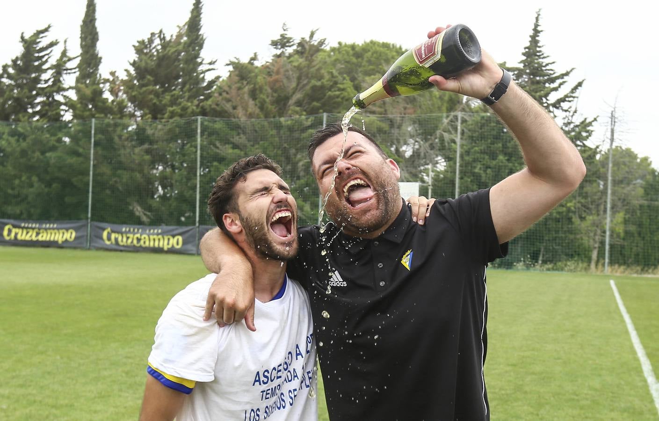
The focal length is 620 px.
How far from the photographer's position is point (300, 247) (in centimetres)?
304

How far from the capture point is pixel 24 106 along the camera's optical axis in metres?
35.5

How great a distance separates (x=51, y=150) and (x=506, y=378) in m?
22.6

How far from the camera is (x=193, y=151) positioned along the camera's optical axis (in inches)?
890

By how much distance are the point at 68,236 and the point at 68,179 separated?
2.50 m

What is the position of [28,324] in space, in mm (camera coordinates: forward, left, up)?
(8414, 4114, -1556)

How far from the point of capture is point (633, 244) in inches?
723

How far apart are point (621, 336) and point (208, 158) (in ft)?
54.2

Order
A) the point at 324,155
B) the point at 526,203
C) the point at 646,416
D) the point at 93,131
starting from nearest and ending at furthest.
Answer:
the point at 526,203 → the point at 324,155 → the point at 646,416 → the point at 93,131

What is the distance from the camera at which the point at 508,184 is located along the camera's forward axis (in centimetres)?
243

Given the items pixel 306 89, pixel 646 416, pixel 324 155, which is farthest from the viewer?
pixel 306 89

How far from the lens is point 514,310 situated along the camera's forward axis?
1063cm

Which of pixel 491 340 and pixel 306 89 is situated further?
pixel 306 89

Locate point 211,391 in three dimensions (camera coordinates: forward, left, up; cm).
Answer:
(246, 47, -72)

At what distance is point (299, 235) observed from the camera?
123 inches

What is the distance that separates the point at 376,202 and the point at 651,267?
18.3 meters

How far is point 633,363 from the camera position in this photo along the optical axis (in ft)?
23.4

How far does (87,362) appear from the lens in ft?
21.4

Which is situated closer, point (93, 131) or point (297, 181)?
point (297, 181)

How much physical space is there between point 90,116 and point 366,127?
56.4ft

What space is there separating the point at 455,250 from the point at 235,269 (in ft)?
3.15

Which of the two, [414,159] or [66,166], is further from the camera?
[66,166]

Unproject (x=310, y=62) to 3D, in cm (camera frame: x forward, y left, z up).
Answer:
(3206, 100, 771)
